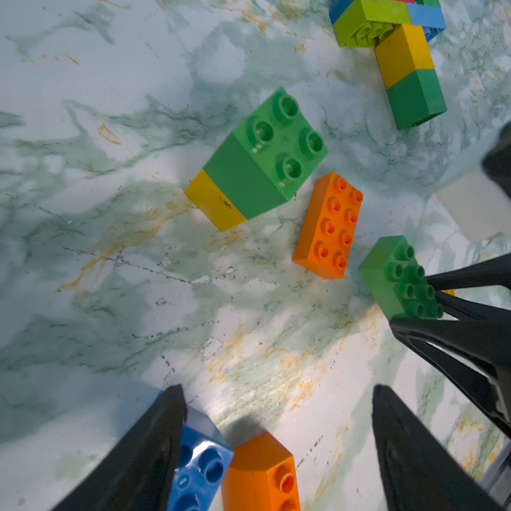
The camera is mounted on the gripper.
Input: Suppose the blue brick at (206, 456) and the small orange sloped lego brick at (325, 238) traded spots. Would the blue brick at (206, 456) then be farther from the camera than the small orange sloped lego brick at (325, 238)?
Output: yes
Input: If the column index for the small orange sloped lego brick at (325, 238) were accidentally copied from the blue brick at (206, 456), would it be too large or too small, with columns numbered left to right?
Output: too small
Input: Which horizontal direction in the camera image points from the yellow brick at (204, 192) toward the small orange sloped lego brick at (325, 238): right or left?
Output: right
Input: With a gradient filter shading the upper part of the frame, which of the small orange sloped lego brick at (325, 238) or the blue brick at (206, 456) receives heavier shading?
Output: the small orange sloped lego brick
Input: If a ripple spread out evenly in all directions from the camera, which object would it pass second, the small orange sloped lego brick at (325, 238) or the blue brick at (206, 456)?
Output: the small orange sloped lego brick
